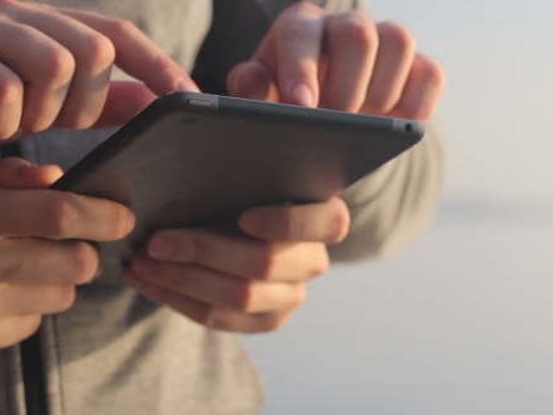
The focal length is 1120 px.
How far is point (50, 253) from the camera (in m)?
0.585
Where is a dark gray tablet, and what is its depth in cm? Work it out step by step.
Location: (229, 160)
Endpoints: (54, 188), (422, 130)
Size in pixels = sqrt((422 - 54)**2 + (188 - 130)**2) = 373 px
True size ~ 17.5 cm
Distance from the camera = focal length * true size / size in pixels = 1120 * 17.5 / 373 = 52.5 cm
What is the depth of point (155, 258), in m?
0.643
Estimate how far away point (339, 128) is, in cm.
49.6
